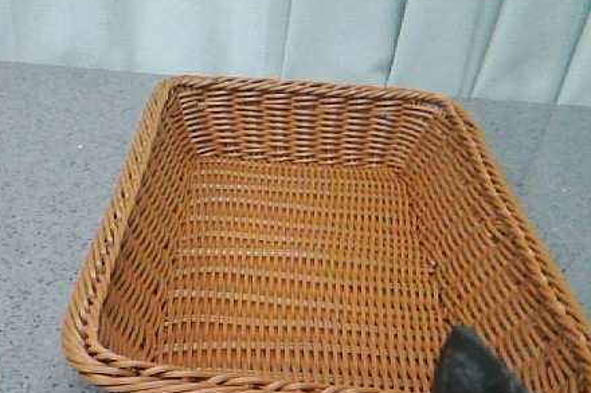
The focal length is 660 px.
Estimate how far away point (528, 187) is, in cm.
56.4
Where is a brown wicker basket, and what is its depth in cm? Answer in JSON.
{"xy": [300, 235], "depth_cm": 45.6}
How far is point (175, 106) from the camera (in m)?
0.514
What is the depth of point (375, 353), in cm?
36.7
